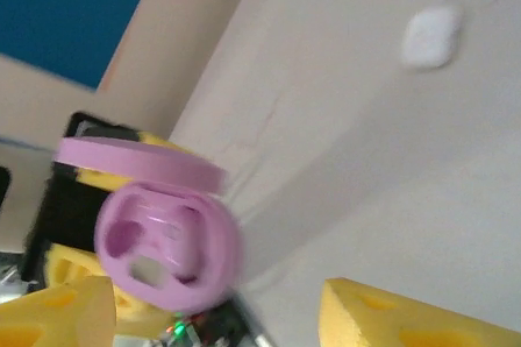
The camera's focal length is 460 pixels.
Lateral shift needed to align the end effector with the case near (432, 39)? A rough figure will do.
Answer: right 21 cm
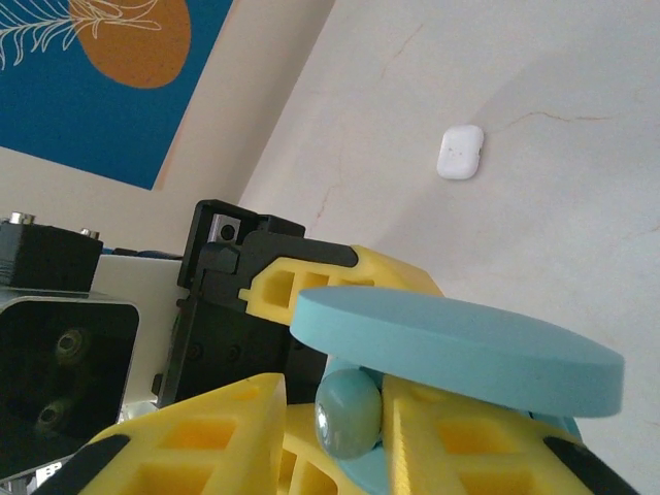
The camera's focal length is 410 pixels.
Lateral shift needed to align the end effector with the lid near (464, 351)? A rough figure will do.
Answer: right 2 cm
